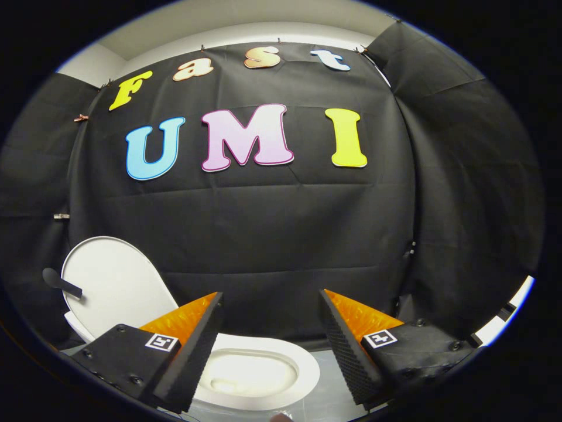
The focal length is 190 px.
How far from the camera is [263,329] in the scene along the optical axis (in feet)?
2.382

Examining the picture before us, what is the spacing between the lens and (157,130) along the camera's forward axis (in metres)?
0.684

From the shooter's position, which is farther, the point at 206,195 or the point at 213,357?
the point at 206,195

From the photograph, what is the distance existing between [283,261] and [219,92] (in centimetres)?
91.7

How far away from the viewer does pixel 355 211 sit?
29.11 inches

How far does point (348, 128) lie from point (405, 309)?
3.415 feet

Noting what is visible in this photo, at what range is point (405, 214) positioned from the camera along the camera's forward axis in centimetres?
74.4

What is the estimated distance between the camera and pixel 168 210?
69.5cm

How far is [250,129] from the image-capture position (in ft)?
2.339

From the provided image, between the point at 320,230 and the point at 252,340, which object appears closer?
the point at 252,340

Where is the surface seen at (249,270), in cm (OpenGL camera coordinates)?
(-12.5, -26.9, -71.9)

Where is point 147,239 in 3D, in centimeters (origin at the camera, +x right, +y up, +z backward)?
(-57.9, -13.7, -68.4)

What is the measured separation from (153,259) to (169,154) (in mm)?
535

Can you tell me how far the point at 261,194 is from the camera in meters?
0.720

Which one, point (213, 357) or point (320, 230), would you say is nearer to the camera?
point (213, 357)

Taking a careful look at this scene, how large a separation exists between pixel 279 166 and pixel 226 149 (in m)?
0.229

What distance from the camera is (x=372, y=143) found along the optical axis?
0.734 metres

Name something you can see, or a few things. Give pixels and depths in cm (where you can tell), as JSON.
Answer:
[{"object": "black cloth wall", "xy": [266, 234], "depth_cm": 72.3}, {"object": "white glossy toilet seat ring", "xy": [295, 357]}, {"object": "dark lever-like handle", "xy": [61, 283]}]
